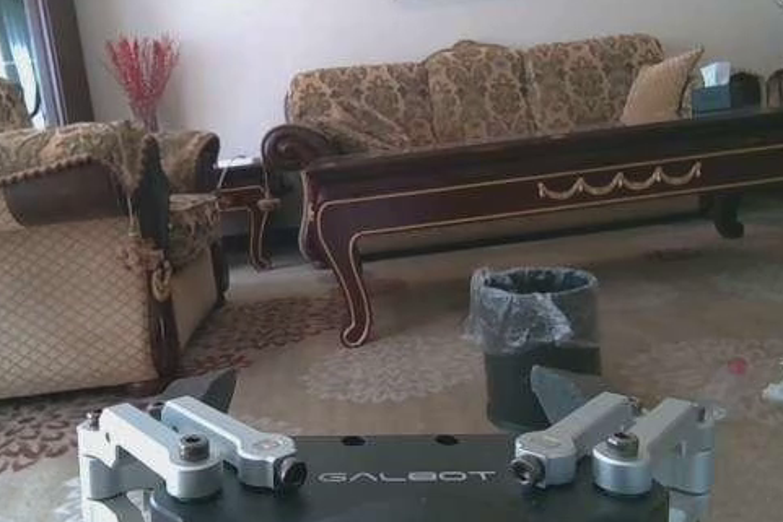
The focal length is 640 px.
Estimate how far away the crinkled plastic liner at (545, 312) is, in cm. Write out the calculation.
Physical span ~ 22.1 cm
Opposite edges: (471, 312), (596, 312)
Apparent span = 596 - 471 = 125 px
Depth = focal length * physical span / apparent span = 640 * 22.1 / 125 = 113.2 cm
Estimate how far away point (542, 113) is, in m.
3.422
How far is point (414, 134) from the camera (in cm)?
338.9
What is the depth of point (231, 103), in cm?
369.6
